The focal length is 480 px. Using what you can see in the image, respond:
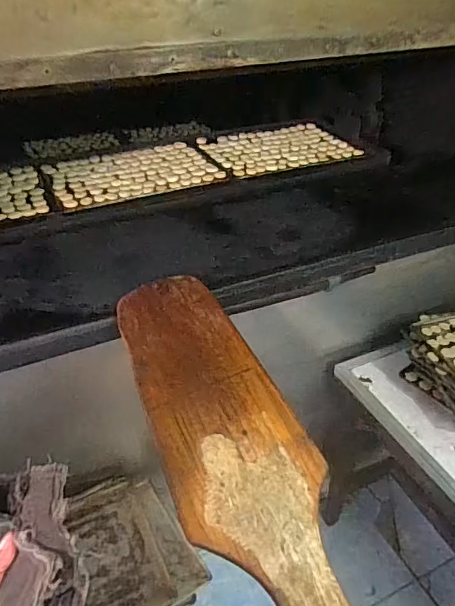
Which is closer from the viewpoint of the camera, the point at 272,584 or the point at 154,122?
the point at 272,584

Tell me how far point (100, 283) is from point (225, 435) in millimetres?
326

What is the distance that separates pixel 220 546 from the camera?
548 mm

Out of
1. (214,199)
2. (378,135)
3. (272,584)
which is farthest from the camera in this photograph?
(378,135)

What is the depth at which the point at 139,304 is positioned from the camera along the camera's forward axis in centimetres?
71.8

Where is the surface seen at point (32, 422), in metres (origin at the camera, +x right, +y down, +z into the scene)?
(-0.540, 0.331, 1.319)

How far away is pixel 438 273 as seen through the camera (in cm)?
134.5

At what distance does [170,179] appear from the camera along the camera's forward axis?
4.208 feet

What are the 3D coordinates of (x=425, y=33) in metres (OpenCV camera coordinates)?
(0.410, -0.560, 0.986)

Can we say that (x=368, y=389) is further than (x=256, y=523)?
Yes

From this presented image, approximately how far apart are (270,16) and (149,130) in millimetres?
1719

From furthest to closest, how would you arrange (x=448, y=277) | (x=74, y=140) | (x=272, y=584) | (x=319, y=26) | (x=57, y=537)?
(x=74, y=140) → (x=448, y=277) → (x=319, y=26) → (x=272, y=584) → (x=57, y=537)

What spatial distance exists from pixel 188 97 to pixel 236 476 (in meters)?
2.27

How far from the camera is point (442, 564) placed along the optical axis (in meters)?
1.64

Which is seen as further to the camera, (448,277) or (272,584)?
(448,277)

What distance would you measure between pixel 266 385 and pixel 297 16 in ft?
2.19

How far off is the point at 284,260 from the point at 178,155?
2.419 ft

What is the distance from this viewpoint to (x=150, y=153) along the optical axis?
1438 millimetres

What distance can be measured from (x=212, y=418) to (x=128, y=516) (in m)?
0.73

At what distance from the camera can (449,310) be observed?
138.0 centimetres

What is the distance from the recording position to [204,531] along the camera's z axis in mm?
551

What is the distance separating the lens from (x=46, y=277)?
0.78 m

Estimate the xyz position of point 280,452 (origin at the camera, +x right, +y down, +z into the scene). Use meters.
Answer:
(0.069, 0.195, 0.619)
